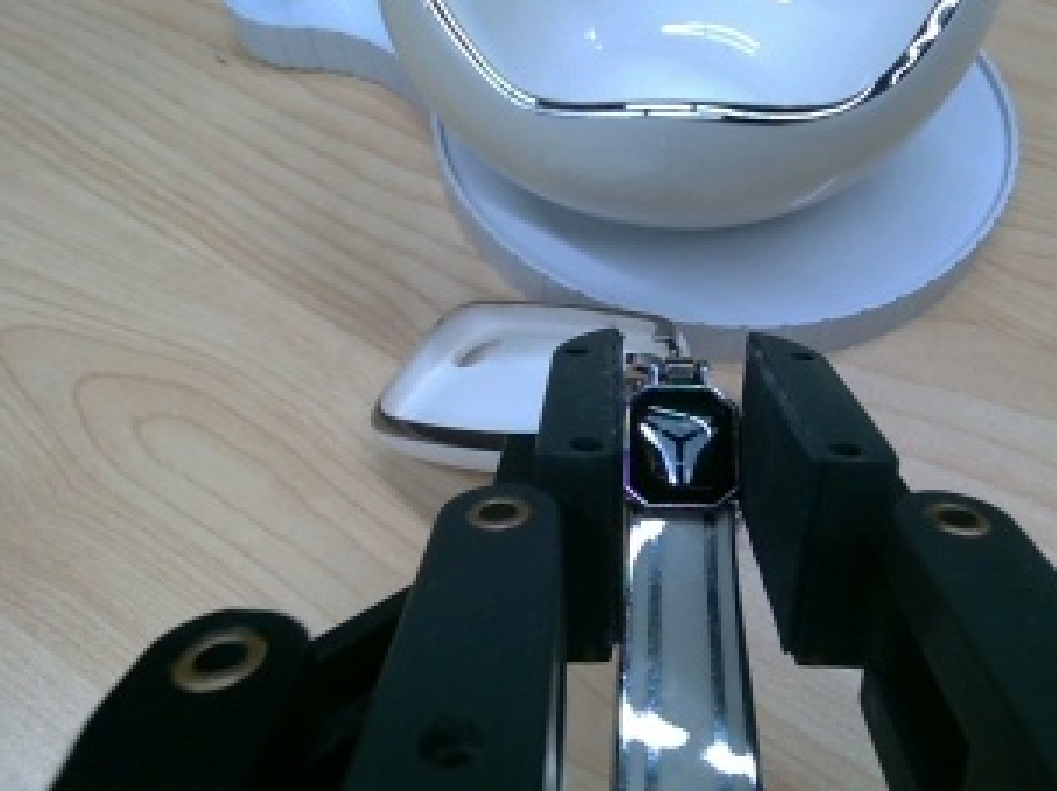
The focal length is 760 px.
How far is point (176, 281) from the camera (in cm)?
20.3
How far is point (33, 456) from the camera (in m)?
0.18
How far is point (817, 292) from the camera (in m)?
0.19
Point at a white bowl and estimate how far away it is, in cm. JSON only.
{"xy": [754, 120], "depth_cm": 13.4}
